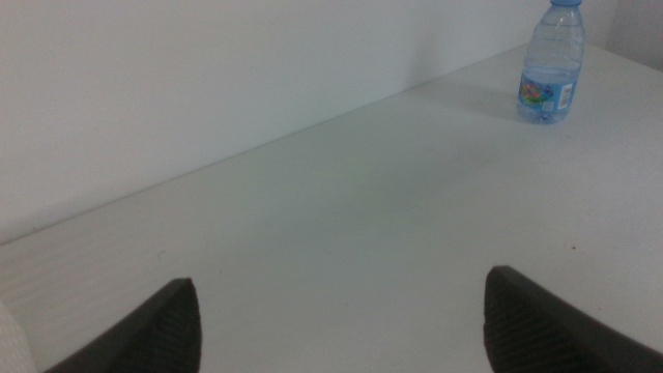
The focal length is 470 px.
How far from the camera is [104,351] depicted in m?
0.082

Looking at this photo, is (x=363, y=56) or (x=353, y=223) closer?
(x=353, y=223)

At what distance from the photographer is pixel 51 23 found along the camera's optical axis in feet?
1.440

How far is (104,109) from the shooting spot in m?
0.508

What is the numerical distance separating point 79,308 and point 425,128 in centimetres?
44.7

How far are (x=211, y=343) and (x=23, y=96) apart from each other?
305 mm

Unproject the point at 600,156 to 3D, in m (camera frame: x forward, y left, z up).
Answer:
(0.540, -0.307, 0.033)

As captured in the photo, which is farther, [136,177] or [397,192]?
[136,177]

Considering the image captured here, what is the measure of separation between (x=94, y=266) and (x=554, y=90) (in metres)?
0.551

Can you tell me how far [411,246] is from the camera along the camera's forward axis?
0.467m

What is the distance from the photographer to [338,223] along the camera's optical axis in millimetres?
502

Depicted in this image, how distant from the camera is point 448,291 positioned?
420 mm

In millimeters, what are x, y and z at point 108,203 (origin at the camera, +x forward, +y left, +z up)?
(573, 271, -21)

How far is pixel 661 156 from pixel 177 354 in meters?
0.590

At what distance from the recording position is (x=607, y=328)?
0.087 metres

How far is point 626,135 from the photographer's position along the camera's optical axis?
22.21 inches
